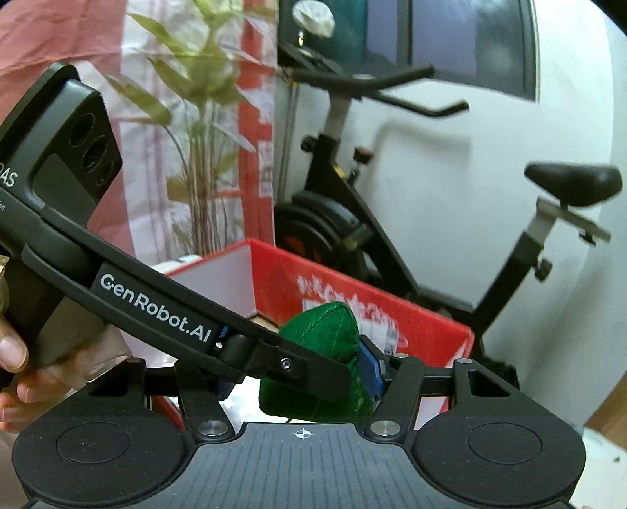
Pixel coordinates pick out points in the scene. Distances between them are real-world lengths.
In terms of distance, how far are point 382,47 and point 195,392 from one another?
1.29 meters

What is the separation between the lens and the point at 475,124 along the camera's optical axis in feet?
2.24

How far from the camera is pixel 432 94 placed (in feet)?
2.41

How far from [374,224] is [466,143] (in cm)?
41.2

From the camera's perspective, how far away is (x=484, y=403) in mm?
63

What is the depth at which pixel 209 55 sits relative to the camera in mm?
459

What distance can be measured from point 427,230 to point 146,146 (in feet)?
2.79

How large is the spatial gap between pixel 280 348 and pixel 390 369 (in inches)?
1.91

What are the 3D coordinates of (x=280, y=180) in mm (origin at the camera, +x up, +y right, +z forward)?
(370, -83, 1137)

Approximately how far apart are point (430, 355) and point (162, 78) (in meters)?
0.61

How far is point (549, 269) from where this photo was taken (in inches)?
18.21

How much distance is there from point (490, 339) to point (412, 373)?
1.03 metres

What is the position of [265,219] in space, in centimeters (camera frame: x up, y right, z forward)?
(14.0, -9.5, 76.4)

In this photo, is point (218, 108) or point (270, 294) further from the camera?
point (218, 108)

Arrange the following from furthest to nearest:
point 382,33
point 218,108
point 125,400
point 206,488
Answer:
point 382,33 > point 218,108 > point 125,400 > point 206,488

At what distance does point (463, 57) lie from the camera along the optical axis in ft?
2.28

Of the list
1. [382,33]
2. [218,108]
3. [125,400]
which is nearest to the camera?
[125,400]

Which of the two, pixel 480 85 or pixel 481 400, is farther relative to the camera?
pixel 480 85

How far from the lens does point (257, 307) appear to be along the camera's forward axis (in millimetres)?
428

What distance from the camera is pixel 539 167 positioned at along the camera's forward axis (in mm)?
419

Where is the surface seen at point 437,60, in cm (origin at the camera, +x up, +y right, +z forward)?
(76.6, 49.2, 76.3)

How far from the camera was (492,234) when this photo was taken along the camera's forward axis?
76.2 cm

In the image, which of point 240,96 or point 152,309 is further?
point 240,96
